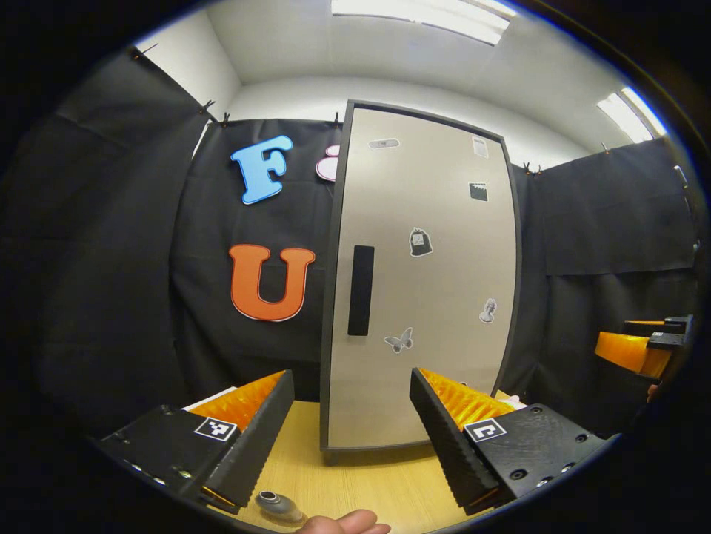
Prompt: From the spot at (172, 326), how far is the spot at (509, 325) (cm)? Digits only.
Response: 101.8

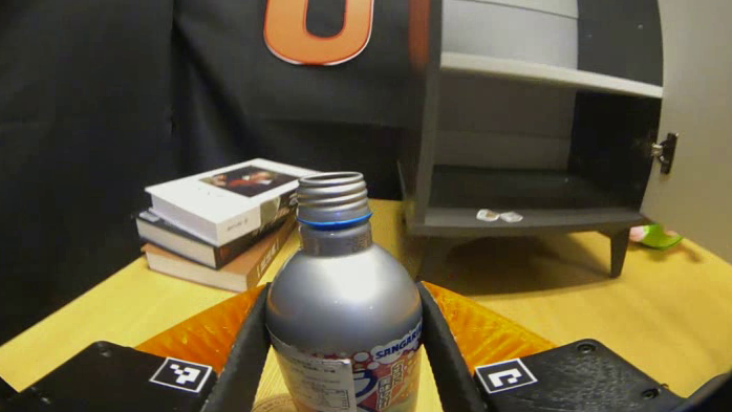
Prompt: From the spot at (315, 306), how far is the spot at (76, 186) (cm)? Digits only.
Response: 76.5

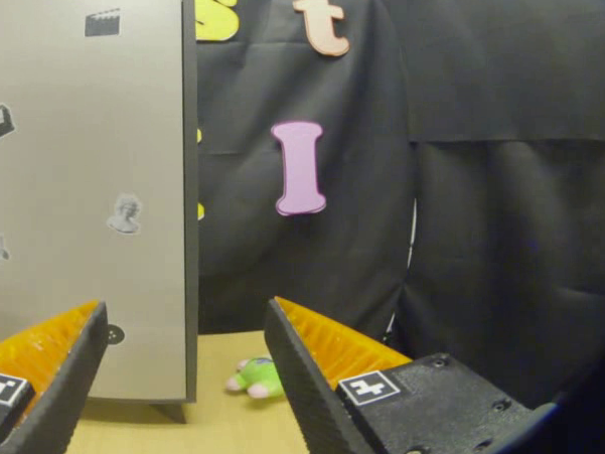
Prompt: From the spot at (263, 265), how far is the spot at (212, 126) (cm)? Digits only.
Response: 49.1

